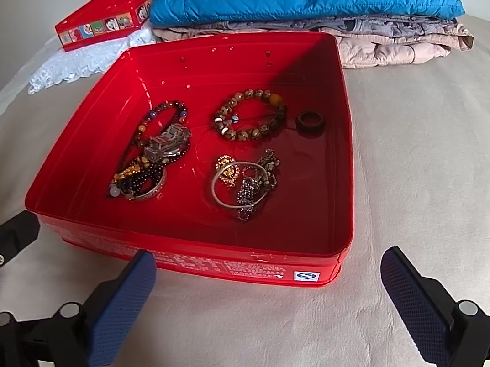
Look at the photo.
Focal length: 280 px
Query: Is the width of the jewelry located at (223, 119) small enough for fingers that open to 0.13 m?
Result: Yes
Query: What camera-frame translation would place the jewelry located at (223, 119) exactly where the red box located at (297, 241) is (left/right, up/down, forward/back)? Round it.
Result: Right: 0.07 m / down: 0.10 m / back: 0.08 m
